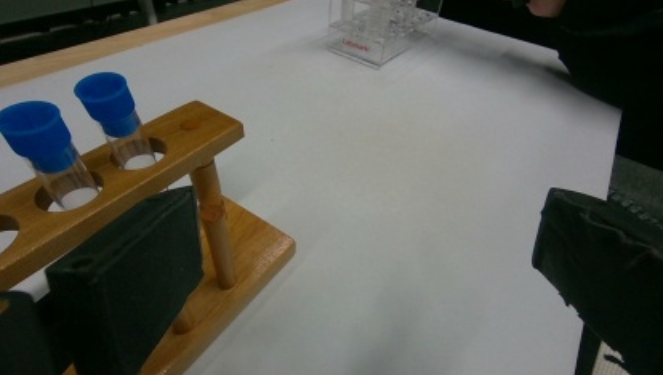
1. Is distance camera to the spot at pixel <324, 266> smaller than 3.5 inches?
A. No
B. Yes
A
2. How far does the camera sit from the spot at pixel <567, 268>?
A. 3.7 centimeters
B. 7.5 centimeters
B
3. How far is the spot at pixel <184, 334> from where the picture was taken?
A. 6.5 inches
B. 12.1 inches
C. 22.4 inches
A
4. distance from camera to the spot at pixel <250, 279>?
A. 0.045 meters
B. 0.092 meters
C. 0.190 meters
C
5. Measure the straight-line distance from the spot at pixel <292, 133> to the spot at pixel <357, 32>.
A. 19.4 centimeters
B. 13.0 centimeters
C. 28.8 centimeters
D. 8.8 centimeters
A
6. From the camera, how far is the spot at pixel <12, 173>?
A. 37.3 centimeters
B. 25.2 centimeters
B
